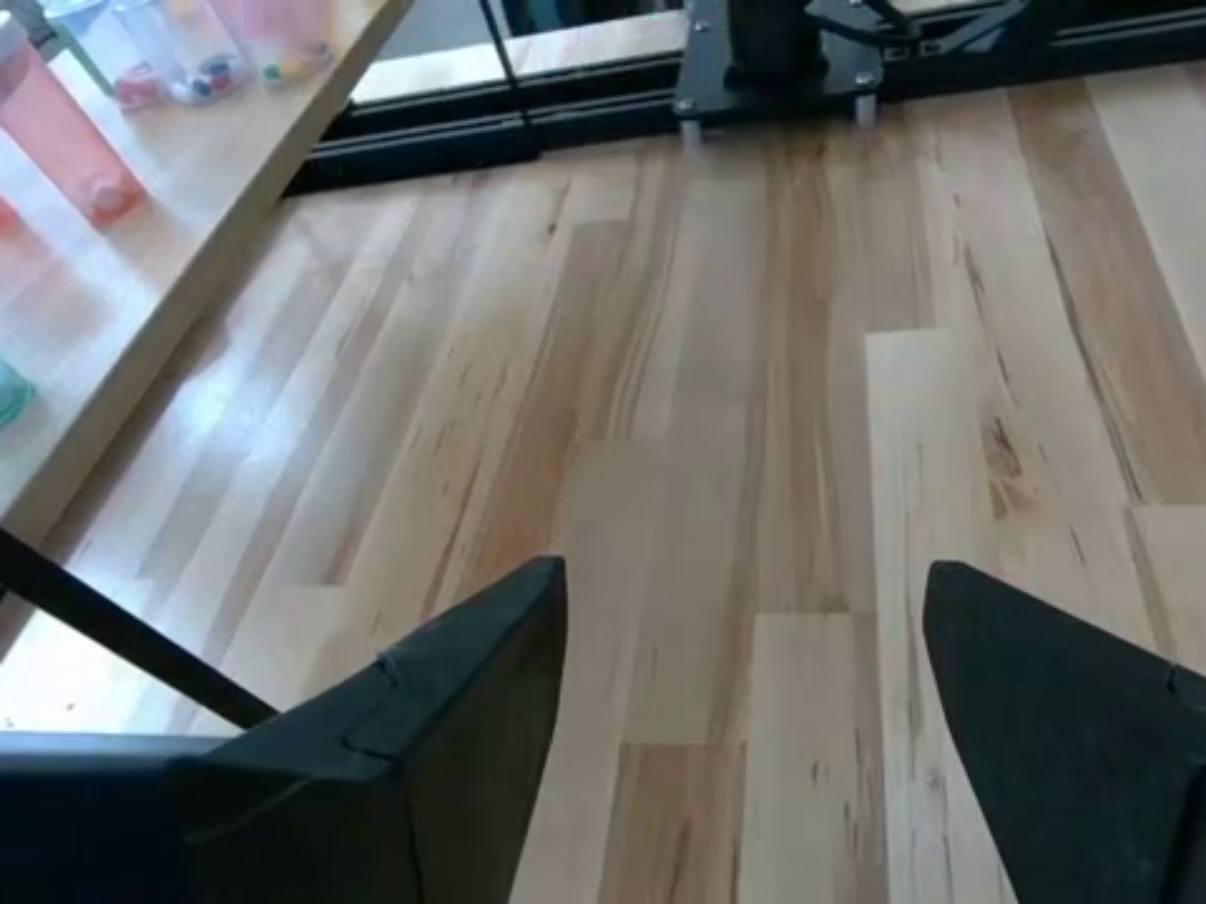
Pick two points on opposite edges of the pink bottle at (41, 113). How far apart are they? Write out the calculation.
Physical size ≈ 2.3 cm
Edges: (16, 139), (64, 91)
Size in the image = sqrt((64 - 16)^2 + (139 - 91)^2) = 68 px
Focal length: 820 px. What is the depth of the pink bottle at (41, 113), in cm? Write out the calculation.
Distance from the camera = focal length * physical size / size in the image = 820 * 2.3 / 68 = 27.7 cm
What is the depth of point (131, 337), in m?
0.229
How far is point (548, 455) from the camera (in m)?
0.368
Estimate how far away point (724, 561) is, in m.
0.314
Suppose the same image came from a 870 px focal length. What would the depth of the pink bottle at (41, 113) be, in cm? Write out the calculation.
Distance from the camera = focal length * physical size / size in the image = 870 * 2.3 / 68 = 29.4 cm
